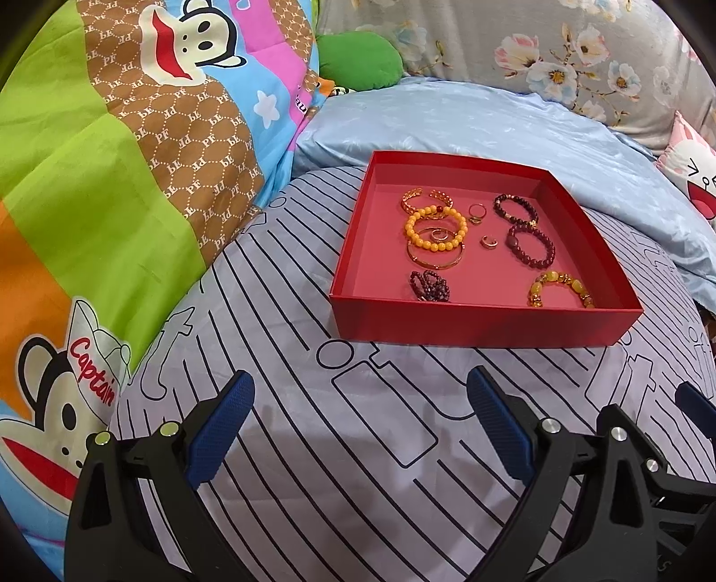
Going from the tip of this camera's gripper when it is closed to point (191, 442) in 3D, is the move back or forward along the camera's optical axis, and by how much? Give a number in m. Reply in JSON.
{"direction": "back", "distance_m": 0.073}

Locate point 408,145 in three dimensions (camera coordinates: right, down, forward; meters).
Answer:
(0.074, -0.213, 0.358)

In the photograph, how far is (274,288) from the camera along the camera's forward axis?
233 mm

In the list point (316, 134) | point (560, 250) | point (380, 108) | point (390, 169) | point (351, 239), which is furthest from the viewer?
point (380, 108)

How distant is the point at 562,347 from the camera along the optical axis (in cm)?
16.8

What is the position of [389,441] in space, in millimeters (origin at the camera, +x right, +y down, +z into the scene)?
(19, 90, 146)

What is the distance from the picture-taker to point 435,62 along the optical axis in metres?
0.752

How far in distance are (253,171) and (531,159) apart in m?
0.415

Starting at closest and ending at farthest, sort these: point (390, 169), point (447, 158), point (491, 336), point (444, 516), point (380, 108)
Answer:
point (444, 516), point (491, 336), point (447, 158), point (390, 169), point (380, 108)

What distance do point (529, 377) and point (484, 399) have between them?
10.4 centimetres

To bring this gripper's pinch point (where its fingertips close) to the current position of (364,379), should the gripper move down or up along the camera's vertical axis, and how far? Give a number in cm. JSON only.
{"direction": "down", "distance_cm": 2.3}

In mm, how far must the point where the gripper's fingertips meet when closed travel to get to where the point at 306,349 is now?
72

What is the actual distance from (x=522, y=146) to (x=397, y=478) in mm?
507

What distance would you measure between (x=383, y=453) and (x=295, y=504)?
0.062 metres

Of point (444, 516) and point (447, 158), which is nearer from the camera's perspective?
point (444, 516)

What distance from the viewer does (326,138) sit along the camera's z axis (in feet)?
1.305

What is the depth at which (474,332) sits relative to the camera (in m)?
0.165

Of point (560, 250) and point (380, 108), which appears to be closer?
point (560, 250)

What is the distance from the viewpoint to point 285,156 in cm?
39.3

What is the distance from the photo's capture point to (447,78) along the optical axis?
2.623 ft

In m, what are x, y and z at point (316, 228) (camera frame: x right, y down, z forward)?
(-0.045, -0.068, 0.290)

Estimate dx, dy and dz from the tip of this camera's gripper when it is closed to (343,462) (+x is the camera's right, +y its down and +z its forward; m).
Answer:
(-0.008, 0.066, 0.009)

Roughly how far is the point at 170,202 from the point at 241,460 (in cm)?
25.0

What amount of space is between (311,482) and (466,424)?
10.0 centimetres

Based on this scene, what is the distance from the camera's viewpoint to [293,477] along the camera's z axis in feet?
0.440

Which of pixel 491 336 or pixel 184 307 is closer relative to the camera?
pixel 491 336

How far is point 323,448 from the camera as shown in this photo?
146 mm
